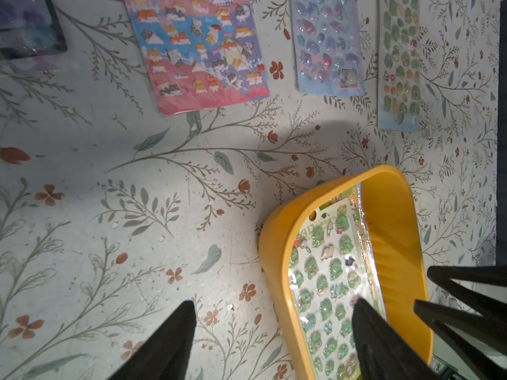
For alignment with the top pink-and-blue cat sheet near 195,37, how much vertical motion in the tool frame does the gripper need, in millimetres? up: 113
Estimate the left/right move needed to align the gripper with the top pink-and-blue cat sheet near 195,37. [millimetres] left: 61
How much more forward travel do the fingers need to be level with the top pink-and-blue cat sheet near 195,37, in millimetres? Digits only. 138
